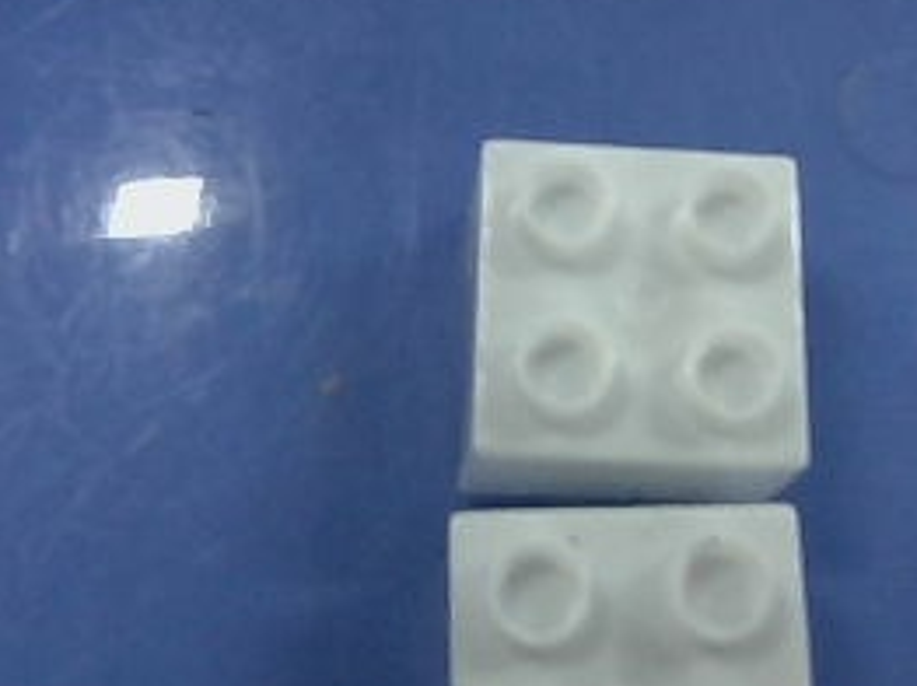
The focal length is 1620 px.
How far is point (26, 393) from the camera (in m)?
0.168
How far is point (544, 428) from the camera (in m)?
0.152
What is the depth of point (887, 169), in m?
0.186
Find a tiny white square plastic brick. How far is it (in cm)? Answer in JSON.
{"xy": [635, 376], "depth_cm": 15.4}
